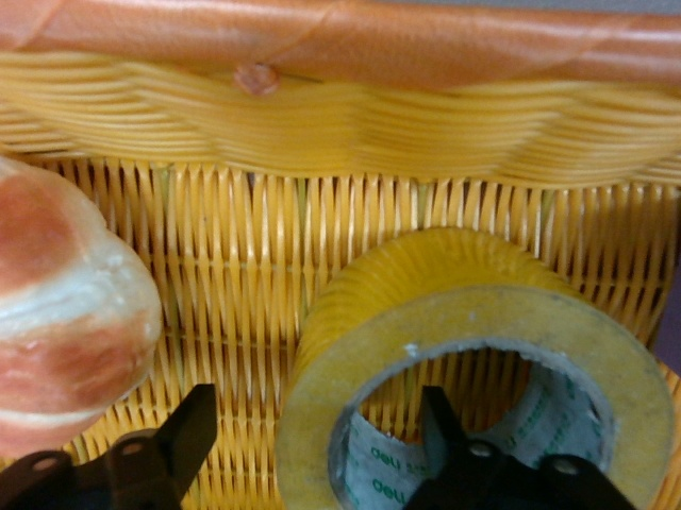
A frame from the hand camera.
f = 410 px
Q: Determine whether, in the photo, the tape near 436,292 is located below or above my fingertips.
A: above
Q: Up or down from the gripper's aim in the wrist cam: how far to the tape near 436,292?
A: 2.3 inches up
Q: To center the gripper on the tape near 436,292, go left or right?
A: right
